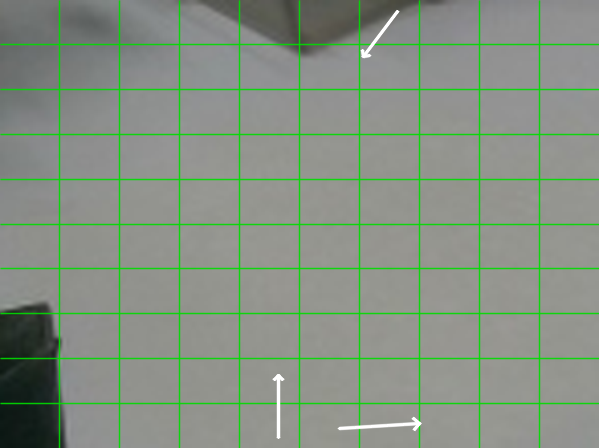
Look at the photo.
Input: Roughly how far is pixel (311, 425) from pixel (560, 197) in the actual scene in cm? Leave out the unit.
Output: 10.7
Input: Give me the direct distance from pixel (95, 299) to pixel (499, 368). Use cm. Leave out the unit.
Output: 11.7
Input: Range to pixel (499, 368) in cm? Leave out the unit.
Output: 20.6
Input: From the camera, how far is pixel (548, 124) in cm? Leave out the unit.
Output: 29.1
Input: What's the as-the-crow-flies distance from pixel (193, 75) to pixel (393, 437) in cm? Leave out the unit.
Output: 21.3
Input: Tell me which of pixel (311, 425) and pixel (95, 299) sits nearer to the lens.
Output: pixel (311, 425)
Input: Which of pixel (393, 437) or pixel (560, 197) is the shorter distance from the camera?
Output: pixel (393, 437)
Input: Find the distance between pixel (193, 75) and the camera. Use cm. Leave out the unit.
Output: 36.8
